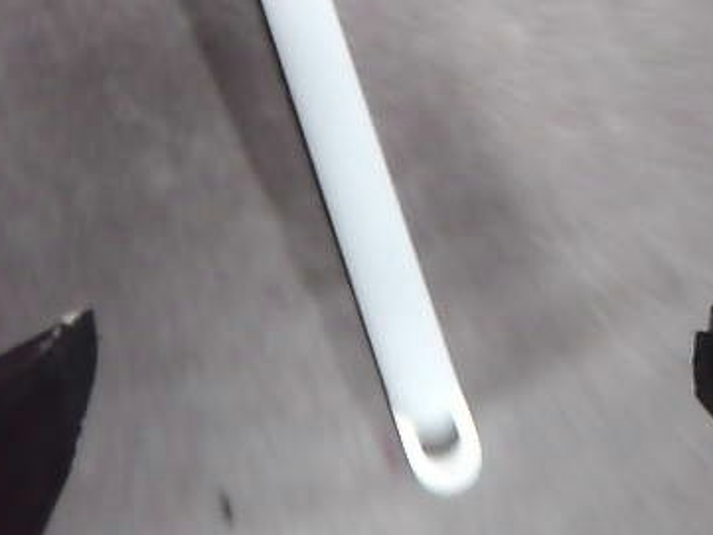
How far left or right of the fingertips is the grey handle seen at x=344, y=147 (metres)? left by 0.015 metres
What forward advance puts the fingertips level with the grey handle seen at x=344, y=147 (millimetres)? around 108 millimetres
